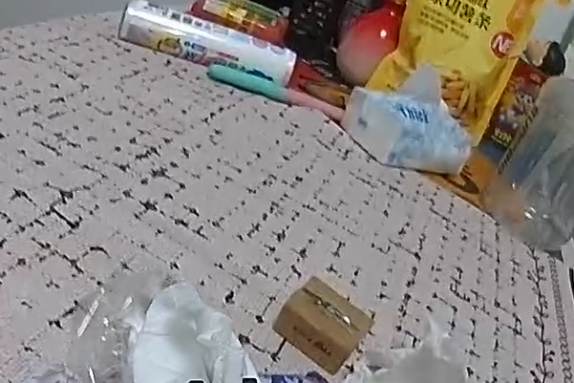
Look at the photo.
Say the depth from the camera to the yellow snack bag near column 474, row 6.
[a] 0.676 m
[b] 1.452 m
a
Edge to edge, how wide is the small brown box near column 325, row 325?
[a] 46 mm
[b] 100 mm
a
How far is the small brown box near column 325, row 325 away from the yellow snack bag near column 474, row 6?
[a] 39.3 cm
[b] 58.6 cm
b
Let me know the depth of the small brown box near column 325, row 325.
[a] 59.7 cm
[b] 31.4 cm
b
